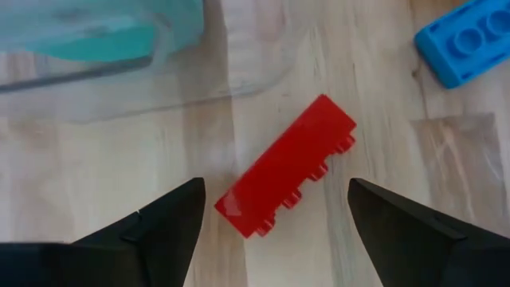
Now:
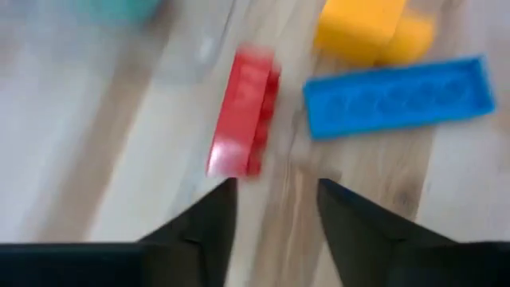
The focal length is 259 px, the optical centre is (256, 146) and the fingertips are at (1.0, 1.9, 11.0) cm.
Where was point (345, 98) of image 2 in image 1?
[474, 26]
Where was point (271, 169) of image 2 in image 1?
[414, 140]
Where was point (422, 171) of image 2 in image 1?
out of view
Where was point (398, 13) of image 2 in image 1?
out of view
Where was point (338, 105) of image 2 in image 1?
[468, 37]
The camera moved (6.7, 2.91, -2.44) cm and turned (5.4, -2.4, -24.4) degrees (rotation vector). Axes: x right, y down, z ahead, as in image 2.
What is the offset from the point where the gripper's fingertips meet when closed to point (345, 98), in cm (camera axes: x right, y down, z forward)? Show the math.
In image 1: (474, 26)
Lens distortion: small
Corrected for the turn = (474, 26) rotated by (-5.4, 2.4, 24.4) degrees = (514, 153)
Disparity in x = 514 - 345 = 169 px
Pixels from centre = 514 - 256 = 258 px
Depth = (focal length * move right - pixels from centre * move ahead) / disparity = (259 * 6.7 - 258 * (-2.44)) / 169 = (1735.3 - (-629.52)) / 169 = 2364.82 / 169 = 14.0 cm
Right of the camera = (x - centre x) * depth / focal length = (345 - 256) * 14.0 / 259 = 4.8 cm
Down from the camera = (y - centre y) * depth / focal length = (98 - 146) * 14.0 / 259 = -2.6 cm
Offset = (right, down, depth) - fingertips = (4.8, -2.6, 14.0) - (1.0, 1.9, 11.0) = (3.8, -4.5, 3.0) cm
Between the fingers? no
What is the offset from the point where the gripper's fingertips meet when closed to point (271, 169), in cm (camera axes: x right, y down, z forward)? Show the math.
In image 1: (414, 140)
Lens distortion: small
Corrected for the turn = (414, 140) rotated by (-5.4, 2.4, 24.4) degrees = (414, 235)
Disparity in x = 414 - 271 = 143 px
Pixels from centre = 414 - 256 = 158 px
Depth = (focal length * move right - pixels from centre * move ahead) / disparity = (259 * 6.7 - 158 * (-2.44)) / 143 = (1735.3 - (-385.52)) / 143 = 2120.82 / 143 = 14.8 cm
Right of the camera = (x - centre x) * depth / focal length = (271 - 256) * 14.8 / 259 = 0.9 cm
Down from the camera = (y - centre y) * depth / focal length = (169 - 146) * 14.8 / 259 = 1.3 cm
Offset = (right, down, depth) - fingertips = (0.9, 1.3, 14.8) - (1.0, 1.9, 11.0) = (-0.1, -0.6, 3.8) cm
Between the fingers? no
